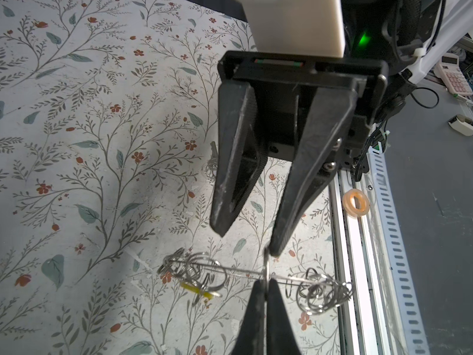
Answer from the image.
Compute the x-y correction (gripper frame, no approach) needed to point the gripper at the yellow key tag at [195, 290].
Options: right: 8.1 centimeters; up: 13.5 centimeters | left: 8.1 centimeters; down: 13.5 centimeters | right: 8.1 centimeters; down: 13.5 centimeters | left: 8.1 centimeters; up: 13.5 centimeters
left: 8.1 centimeters; down: 13.5 centimeters
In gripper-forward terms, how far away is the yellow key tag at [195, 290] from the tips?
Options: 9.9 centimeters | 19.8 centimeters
9.9 centimeters
